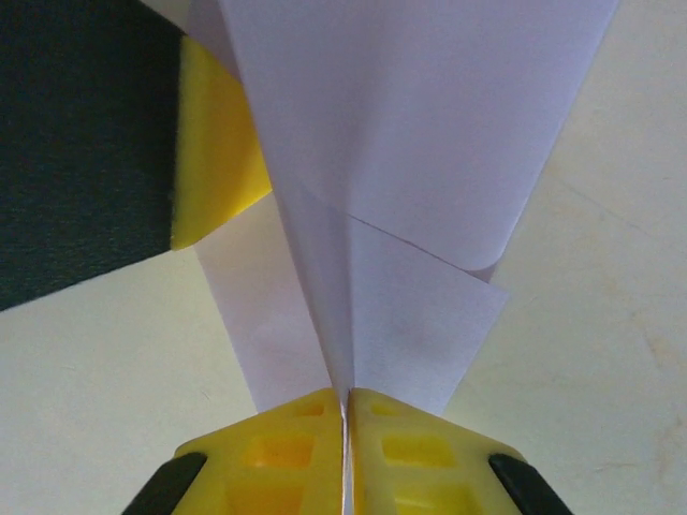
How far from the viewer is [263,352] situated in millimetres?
121

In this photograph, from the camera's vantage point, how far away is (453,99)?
0.312 feet

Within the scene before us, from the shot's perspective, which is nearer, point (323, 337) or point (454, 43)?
point (454, 43)

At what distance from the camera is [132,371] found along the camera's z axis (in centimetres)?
13.8

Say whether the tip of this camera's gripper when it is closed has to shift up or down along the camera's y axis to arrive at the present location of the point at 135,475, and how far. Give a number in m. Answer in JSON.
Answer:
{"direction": "down", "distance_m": 0.042}

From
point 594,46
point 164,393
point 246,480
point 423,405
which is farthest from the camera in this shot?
point 164,393

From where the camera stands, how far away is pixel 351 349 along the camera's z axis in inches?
4.40

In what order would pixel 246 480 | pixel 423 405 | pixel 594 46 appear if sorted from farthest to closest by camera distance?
pixel 423 405
pixel 594 46
pixel 246 480

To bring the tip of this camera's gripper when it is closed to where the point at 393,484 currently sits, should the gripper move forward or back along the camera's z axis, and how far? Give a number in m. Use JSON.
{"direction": "back", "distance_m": 0.037}

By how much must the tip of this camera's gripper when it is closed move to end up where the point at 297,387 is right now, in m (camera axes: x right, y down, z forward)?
(-0.014, 0.003, 0.025)

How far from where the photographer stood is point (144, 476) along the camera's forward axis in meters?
0.143

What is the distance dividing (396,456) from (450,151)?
66 millimetres

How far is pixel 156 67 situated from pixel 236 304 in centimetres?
7.1

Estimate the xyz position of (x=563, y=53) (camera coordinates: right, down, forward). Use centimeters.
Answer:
(4.6, -4.3, 8.7)

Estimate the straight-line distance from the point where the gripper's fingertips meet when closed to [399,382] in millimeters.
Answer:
21

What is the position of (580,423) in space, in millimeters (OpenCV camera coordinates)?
(56, 39, 97)

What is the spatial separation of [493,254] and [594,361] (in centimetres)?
3.3

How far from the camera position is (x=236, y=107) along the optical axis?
0.265ft

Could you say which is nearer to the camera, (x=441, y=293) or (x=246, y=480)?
(x=246, y=480)

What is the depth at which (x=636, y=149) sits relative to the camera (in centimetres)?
8.6

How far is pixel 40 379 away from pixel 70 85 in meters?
0.138

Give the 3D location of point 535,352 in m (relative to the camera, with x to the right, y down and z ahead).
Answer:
(0.045, 0.022, 0.098)

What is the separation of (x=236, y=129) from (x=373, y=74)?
1.49 inches

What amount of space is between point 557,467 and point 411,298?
53mm

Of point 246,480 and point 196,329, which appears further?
point 196,329

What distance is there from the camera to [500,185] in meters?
0.095

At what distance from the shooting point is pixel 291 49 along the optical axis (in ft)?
0.346
